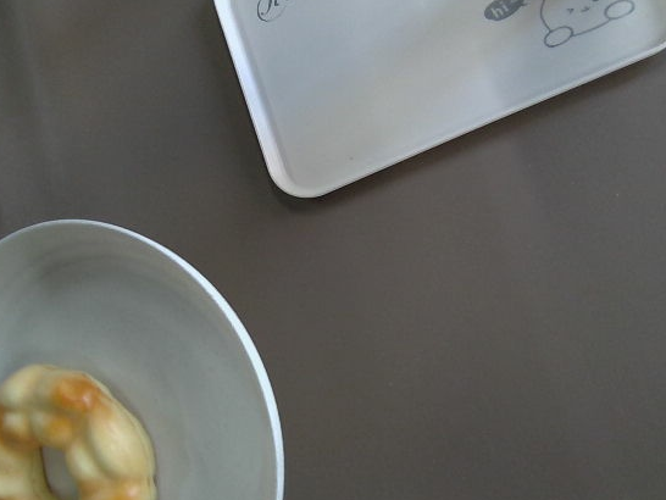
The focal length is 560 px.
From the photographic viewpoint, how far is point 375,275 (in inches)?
16.35

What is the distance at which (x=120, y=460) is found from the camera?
185mm

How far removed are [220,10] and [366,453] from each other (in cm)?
36.8

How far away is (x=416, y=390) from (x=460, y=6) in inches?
11.04

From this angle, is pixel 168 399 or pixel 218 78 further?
pixel 218 78

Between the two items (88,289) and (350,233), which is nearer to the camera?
(88,289)

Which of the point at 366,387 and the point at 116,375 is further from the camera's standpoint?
the point at 366,387

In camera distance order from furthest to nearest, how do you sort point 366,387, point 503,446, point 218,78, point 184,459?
1. point 218,78
2. point 366,387
3. point 503,446
4. point 184,459

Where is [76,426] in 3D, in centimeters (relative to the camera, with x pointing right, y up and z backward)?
(-8.8, -6.0, -18.9)

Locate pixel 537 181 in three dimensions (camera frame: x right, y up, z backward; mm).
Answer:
(140, 47, -391)

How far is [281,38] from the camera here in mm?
459

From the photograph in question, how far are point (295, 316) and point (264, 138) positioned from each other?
143 mm

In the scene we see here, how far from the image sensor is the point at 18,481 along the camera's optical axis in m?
0.19

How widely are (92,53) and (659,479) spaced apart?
557 millimetres

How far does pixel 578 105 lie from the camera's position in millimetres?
389

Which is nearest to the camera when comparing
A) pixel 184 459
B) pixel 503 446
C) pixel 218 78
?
pixel 184 459

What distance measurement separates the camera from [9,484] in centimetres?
19.4

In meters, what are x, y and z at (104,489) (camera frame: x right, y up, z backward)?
(-0.076, -0.079, -0.183)

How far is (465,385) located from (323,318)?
11.2 centimetres

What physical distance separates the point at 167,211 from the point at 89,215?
80 mm

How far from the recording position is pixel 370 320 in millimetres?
413

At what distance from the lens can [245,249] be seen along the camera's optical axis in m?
0.45

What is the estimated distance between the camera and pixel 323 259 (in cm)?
42.8
